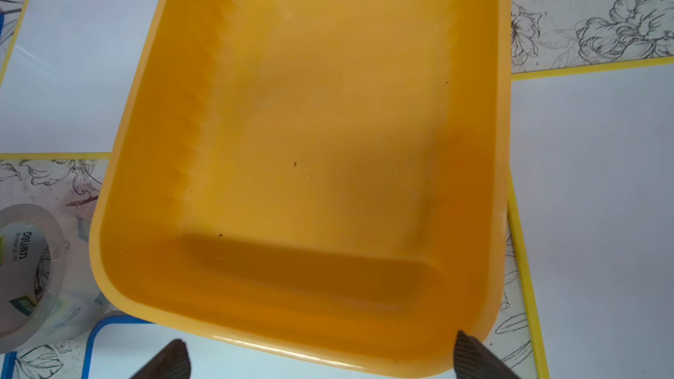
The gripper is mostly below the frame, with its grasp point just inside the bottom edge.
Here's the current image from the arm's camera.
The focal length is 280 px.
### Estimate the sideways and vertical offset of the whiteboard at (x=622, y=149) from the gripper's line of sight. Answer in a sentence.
The lateral and vertical move bringing the gripper in line with the whiteboard at (x=622, y=149) is 22.7 centimetres right and 2.0 centimetres up.

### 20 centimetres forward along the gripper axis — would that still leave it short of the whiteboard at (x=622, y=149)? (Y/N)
N

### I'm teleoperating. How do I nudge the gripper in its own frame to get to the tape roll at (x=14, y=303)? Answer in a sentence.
The hand-frame displacement from the fingertips to the tape roll at (x=14, y=303) is 26.5 centimetres left, 10.0 centimetres down and 11.4 centimetres forward.

